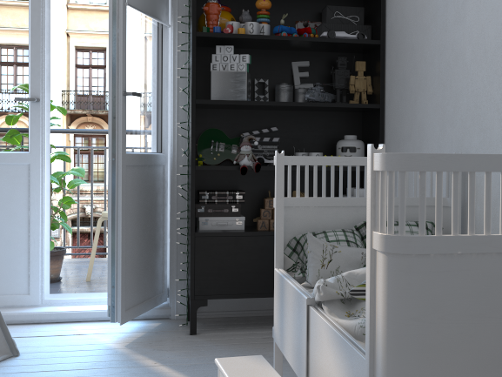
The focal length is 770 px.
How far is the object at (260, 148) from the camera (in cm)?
383.5
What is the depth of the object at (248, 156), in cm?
355.6
